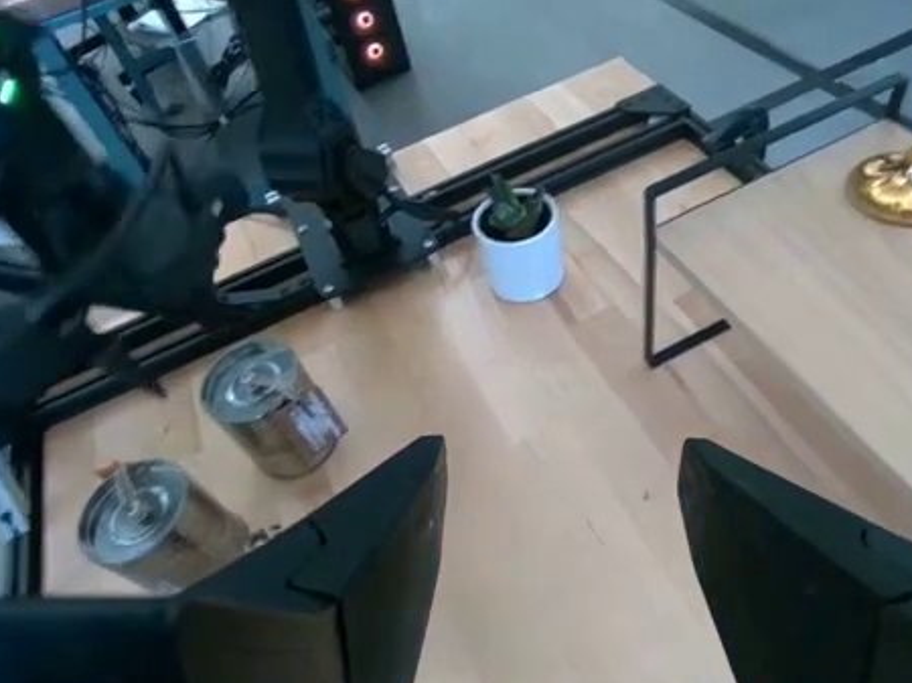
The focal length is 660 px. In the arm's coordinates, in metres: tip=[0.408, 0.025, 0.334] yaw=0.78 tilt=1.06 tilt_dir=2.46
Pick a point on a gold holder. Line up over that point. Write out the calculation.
Gold holder: pixel (904, 187)
Going straight down, the gripper lands: below the picture
Offset right in the picture ≈ 0.201 m
Offset up in the picture ≈ 0.280 m
Picture right, in the arm's axes = (cos(yaw), sin(yaw)) = (cos(0.78), sin(0.78)) = (0.711, 0.703)
Picture up, in the arm's axes = (-sin(yaw), cos(yaw)) = (-0.703, 0.711)
Move = offset right × picture right + offset up × picture up = 0.201 × (0.711, 0.703) + 0.280 × (-0.703, 0.711) = (-0.054, 0.340) m
New position = tip + move = (0.408, 0.025) + (-0.054, 0.340) = (0.354, 0.365) m
Length of the move = √((-0.054)² + 0.340²) = 0.344 m
Lined up to begin with (within 0.02 m)? 0.344 ≥ 0.02, so no
